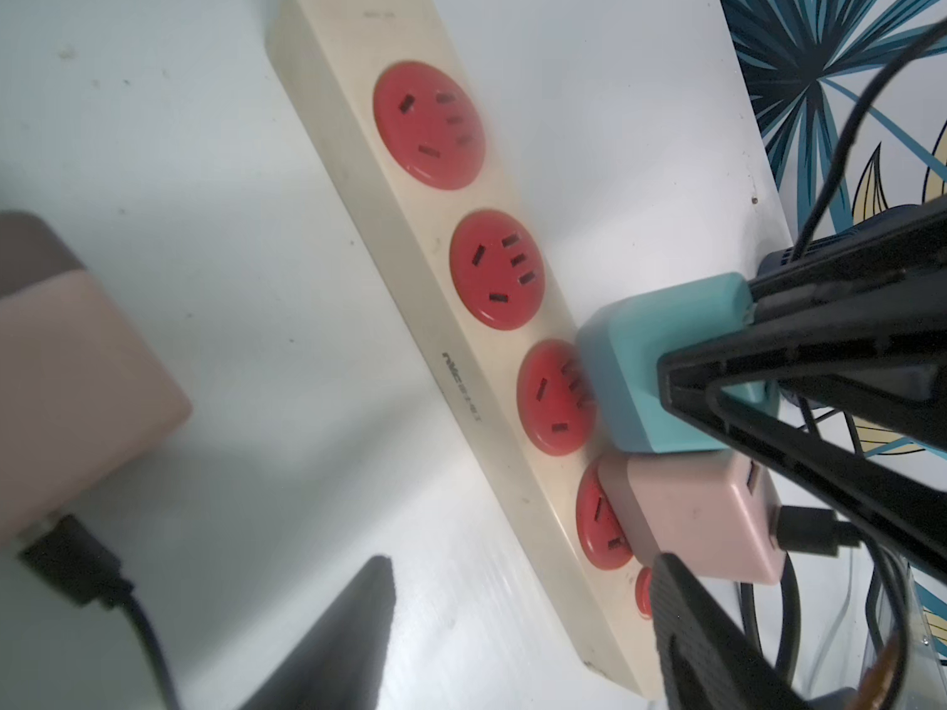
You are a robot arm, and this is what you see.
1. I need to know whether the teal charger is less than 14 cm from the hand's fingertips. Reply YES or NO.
YES.
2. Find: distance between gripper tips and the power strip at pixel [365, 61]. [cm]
~13.2 cm.
